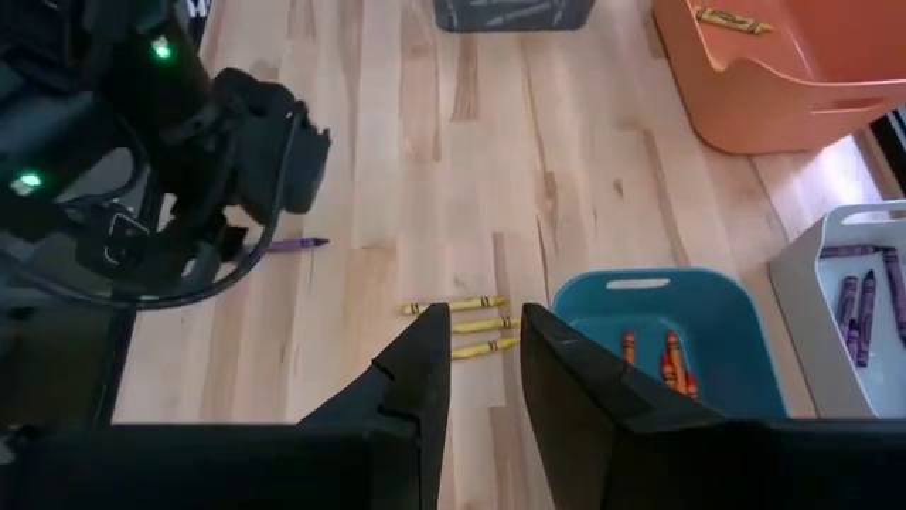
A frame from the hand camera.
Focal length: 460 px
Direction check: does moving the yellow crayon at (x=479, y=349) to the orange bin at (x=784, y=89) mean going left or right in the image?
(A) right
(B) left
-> (A) right
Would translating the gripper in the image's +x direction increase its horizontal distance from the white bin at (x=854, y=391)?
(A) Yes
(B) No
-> (B) No
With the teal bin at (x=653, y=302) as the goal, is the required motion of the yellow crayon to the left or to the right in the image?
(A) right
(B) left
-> (A) right
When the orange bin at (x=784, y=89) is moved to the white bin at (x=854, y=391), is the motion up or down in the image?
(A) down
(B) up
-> (A) down
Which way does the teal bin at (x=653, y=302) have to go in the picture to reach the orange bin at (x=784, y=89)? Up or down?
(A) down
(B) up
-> (B) up
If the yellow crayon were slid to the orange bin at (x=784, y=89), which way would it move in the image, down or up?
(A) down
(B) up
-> (B) up
